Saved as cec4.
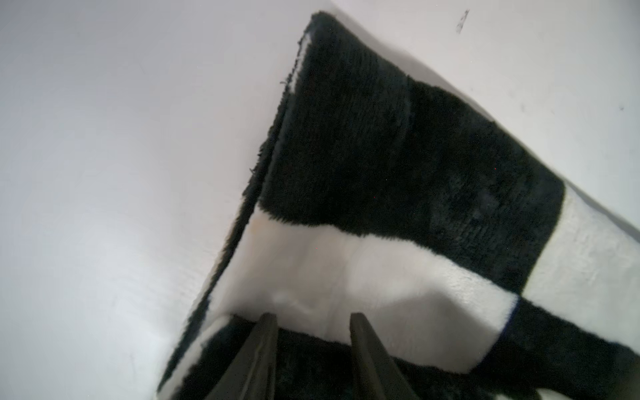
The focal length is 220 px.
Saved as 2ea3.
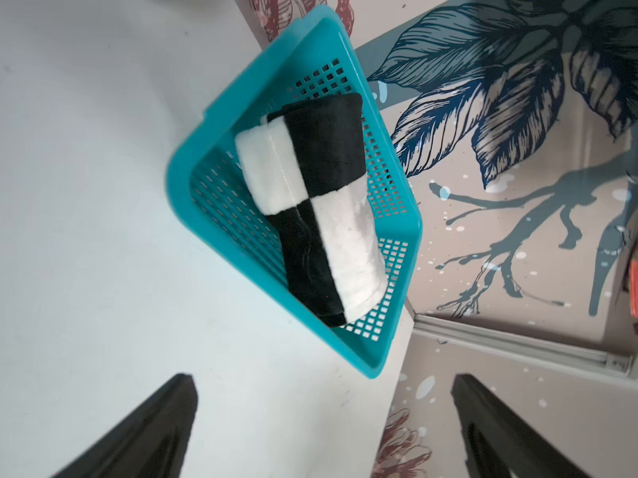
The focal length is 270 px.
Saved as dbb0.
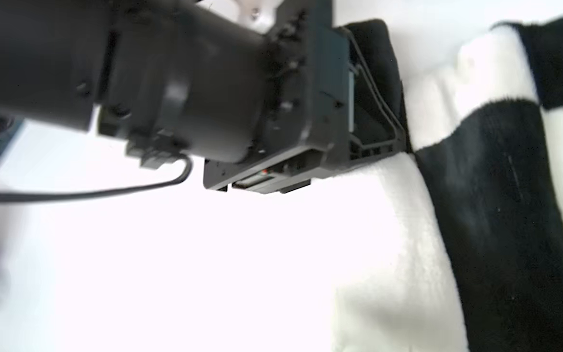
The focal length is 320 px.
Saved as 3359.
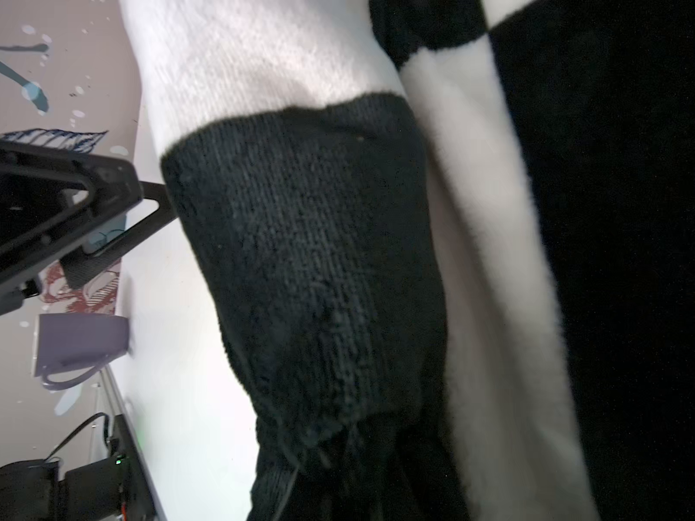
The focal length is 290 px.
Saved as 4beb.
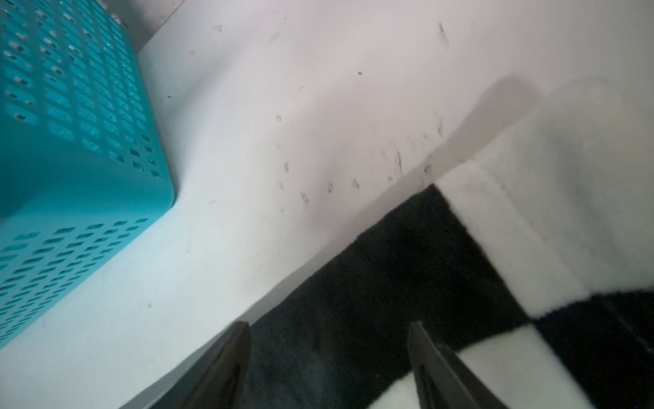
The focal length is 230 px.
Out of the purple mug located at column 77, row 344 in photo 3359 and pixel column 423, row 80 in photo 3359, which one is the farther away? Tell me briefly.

The purple mug located at column 77, row 344 in photo 3359, it's more distant.

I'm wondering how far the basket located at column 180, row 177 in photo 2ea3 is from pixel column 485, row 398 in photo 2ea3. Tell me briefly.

Looks like 0.18 m.

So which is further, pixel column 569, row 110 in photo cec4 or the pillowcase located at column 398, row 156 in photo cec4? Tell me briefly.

Pixel column 569, row 110 in photo cec4 is the farther one.

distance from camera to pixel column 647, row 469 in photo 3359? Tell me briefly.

0.07 m from the camera.

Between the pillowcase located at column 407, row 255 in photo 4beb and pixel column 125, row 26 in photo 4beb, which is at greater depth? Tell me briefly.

That's pixel column 125, row 26 in photo 4beb.

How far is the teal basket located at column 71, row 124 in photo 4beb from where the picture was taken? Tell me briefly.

About 0.12 m.

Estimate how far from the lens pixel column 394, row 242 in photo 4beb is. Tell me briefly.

Around 0.11 m.

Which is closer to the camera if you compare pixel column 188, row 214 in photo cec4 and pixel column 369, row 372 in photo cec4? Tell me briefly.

Pixel column 369, row 372 in photo cec4 is in front.

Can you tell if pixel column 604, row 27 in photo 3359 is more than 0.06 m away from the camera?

Yes

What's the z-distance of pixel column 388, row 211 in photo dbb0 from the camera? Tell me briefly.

Somewhere near 0.16 m.

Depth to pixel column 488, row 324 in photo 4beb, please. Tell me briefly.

Approximately 0.10 m.

